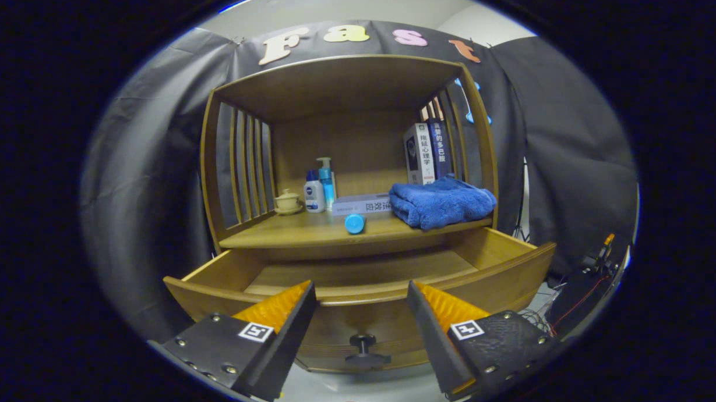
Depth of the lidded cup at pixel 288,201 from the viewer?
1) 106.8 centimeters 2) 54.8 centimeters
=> 2) 54.8 centimeters
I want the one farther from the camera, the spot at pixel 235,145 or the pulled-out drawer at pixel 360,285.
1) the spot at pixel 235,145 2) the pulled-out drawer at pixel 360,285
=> 1) the spot at pixel 235,145
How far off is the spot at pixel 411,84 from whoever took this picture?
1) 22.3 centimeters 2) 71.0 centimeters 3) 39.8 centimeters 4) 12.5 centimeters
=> 3) 39.8 centimeters
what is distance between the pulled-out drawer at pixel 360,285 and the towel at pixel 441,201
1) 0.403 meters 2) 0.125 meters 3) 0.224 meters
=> 3) 0.224 meters
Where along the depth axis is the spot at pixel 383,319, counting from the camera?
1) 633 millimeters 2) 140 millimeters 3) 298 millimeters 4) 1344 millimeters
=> 2) 140 millimeters
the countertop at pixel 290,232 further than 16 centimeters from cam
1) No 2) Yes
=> 2) Yes
